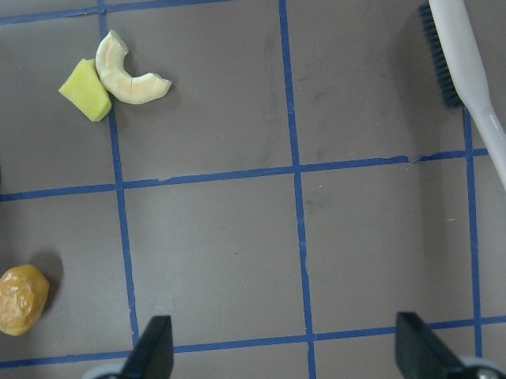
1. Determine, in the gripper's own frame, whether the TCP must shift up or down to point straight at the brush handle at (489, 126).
up
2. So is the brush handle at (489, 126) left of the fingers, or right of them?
right
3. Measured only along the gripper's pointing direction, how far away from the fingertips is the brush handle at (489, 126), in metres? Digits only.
0.290
